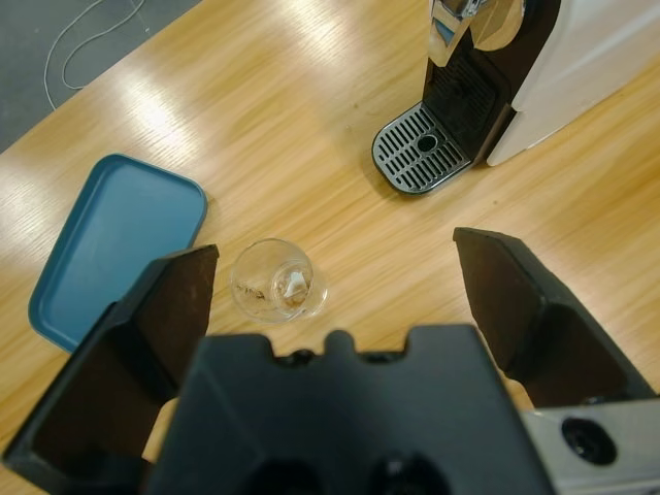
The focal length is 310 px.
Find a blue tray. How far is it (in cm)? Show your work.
Position in the image: (136, 213)
Endpoints: (69, 351), (160, 169)
Span in pixels = √((160 - 69)² + (351 - 169)²) = 203 px
Actual span ≈ 24.2 cm
Distance from the camera = focal length × actual span / span in pixels = 310 × 24.2 / 203 = 37.0 cm
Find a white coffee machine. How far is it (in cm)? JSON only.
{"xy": [519, 66], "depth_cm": 18.5}
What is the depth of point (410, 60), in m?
0.35
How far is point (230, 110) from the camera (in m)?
0.38
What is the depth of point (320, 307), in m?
0.33
